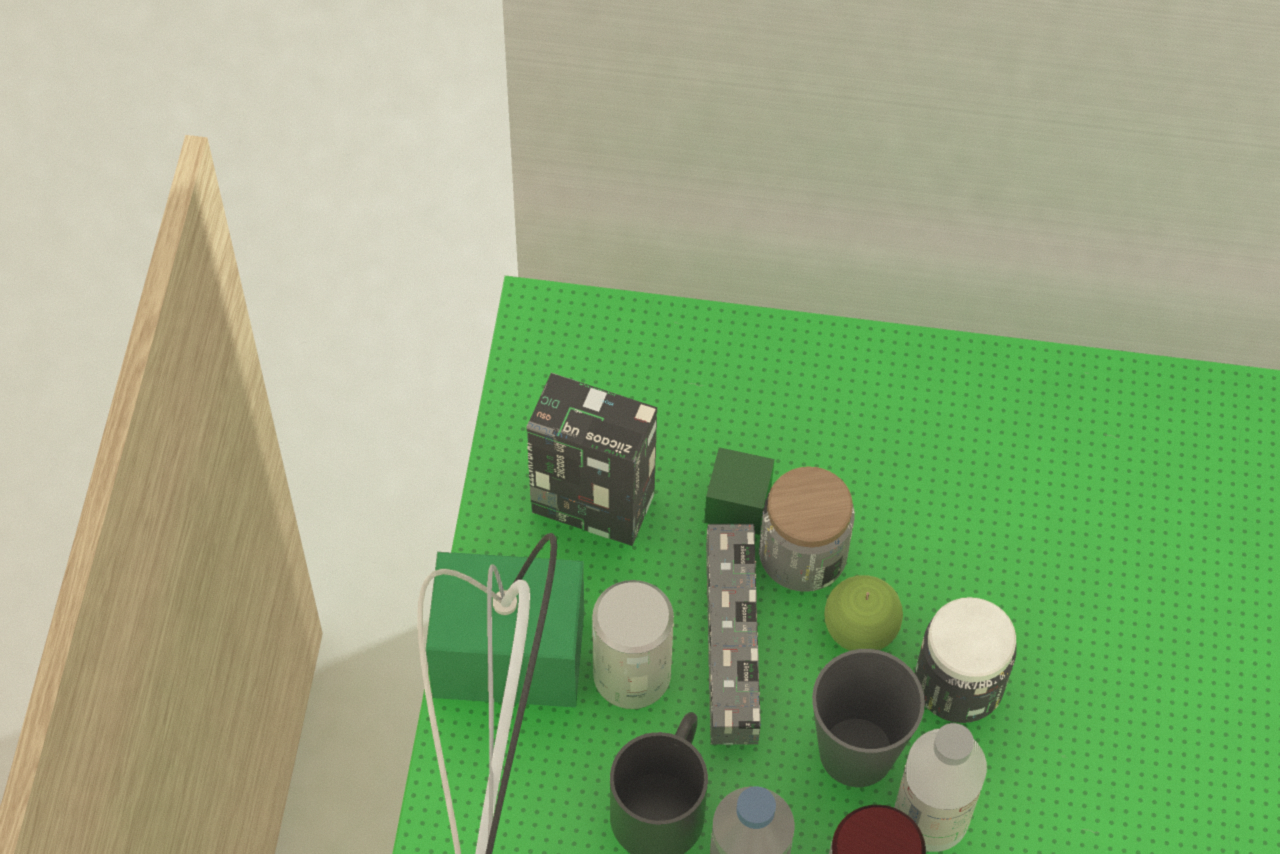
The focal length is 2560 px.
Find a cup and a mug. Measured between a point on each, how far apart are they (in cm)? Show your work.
Cup: pixel (865, 714), depth ≈ 215.8 cm
Mug: pixel (659, 792), depth ≈ 213.2 cm
Difference in the image plane ≈ 18.4 cm
Depth difference = 215.8 - 213.2 = 2.6 cm
Total distance = √(difference in the image plane² + depth difference²) = √(18.4² + 2.6²) = 18.6 cm
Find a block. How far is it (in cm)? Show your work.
Pixel: (738, 489)
Edges: (731, 524), (747, 453)
Apparent span = √((747 - 731)² + (524 - 453)²) = 73 px
Physical span ≈ 6.4 cm
Distance from the camera = focal length · physical span / apparent span = 2560 · 6.4 / 73 = 224.4 cm
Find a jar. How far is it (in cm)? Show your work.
Pixel: (806, 529)
Edges: (798, 590), (815, 467)
Apparent span = √((815 - 798)² + (590 - 467)²) = 124 px
Physical span ≈ 11.2 cm
Distance from the camera = focal length · physical span / apparent span = 2560 · 11.2 / 124 = 231.2 cm
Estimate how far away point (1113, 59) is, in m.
2.161
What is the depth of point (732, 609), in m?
2.175
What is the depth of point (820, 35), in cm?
218.7
